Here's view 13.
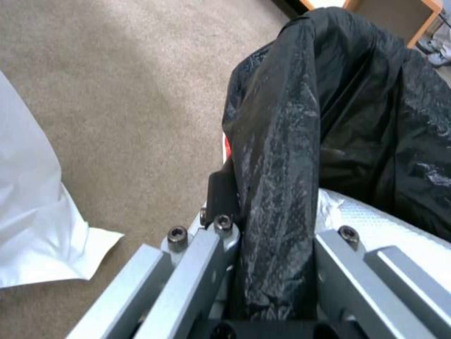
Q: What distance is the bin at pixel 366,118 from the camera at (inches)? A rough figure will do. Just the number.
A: 7
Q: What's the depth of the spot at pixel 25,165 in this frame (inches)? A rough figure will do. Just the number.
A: 13
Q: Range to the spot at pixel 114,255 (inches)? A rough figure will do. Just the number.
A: 17
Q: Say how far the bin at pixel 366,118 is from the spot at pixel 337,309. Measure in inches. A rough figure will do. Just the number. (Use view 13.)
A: 6
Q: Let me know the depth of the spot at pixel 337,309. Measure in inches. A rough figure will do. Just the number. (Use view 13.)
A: 3
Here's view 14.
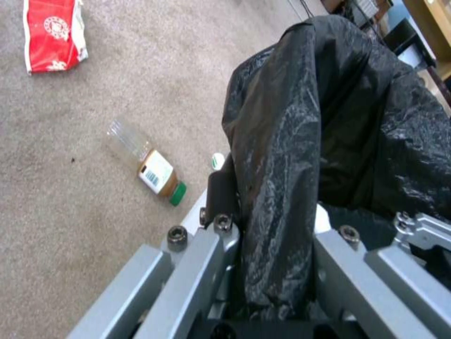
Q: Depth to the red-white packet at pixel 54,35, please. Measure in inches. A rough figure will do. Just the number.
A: 17
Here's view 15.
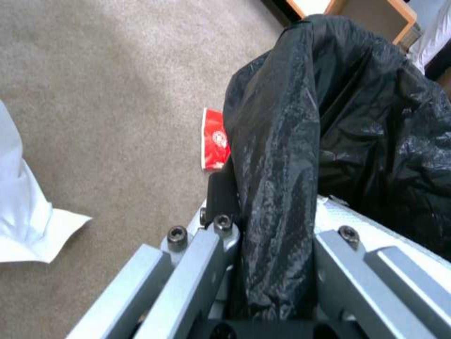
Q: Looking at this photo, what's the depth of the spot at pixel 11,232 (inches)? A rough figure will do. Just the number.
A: 12
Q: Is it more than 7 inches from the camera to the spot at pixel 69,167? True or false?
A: true
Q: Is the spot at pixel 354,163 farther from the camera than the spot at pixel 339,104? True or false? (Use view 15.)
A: true
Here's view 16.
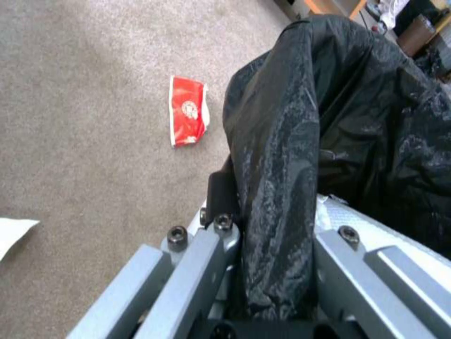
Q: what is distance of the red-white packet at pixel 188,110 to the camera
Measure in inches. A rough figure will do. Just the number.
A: 22
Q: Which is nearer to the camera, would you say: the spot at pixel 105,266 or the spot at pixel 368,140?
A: spot at pixel 368,140
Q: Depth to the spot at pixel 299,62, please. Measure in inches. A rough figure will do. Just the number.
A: 4
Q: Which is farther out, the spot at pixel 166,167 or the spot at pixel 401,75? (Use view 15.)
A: spot at pixel 166,167
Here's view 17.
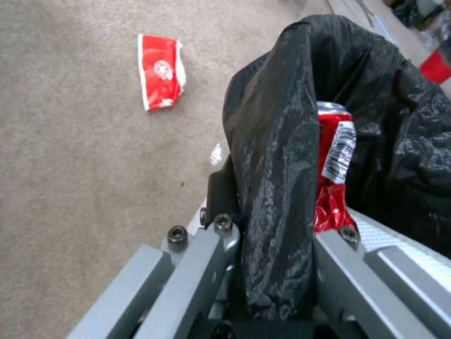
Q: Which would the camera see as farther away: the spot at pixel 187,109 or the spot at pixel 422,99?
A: spot at pixel 187,109
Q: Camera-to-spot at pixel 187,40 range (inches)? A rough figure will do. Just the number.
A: 25
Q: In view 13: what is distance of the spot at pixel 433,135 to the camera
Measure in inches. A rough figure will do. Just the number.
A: 7
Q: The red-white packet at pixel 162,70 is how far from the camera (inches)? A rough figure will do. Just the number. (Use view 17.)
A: 20
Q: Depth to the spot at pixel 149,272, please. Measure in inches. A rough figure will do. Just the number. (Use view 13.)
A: 3
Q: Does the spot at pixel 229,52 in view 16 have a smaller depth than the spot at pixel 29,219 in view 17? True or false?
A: false
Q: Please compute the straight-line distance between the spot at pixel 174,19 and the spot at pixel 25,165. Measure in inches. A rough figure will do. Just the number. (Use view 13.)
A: 28
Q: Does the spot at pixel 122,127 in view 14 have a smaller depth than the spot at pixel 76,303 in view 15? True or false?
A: false
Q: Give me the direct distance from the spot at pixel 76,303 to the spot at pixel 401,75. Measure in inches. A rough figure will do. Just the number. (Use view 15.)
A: 18
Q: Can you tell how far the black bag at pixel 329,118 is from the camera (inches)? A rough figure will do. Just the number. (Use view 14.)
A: 7
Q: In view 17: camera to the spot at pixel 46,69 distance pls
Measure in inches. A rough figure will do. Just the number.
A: 16
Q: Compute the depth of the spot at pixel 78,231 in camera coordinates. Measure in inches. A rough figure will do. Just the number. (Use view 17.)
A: 14
